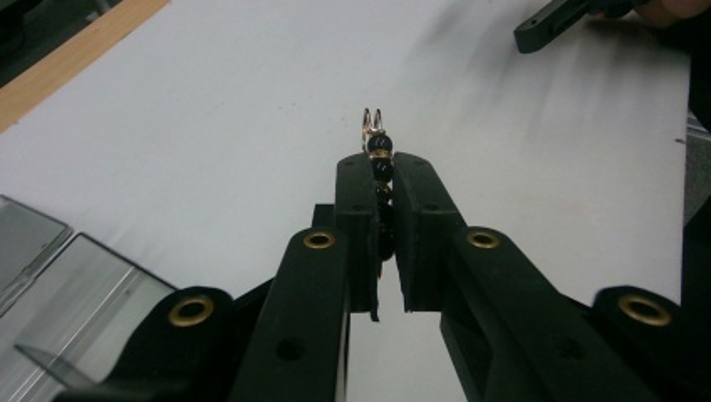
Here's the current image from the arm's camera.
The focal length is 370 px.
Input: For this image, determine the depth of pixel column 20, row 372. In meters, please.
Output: 0.21 m
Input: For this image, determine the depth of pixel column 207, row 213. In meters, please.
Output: 0.26 m
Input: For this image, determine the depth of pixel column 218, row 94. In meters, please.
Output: 0.33 m
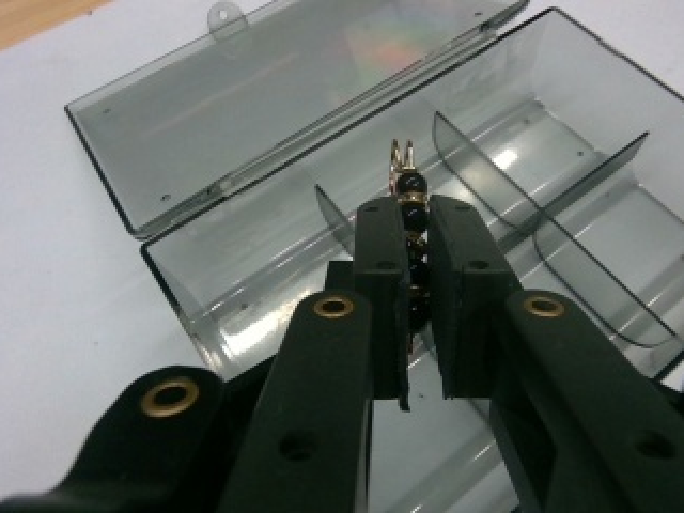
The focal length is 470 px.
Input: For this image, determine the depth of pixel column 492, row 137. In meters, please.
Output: 0.21 m
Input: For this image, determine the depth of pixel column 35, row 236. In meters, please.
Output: 0.21 m
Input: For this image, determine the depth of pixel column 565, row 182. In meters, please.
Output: 0.20 m
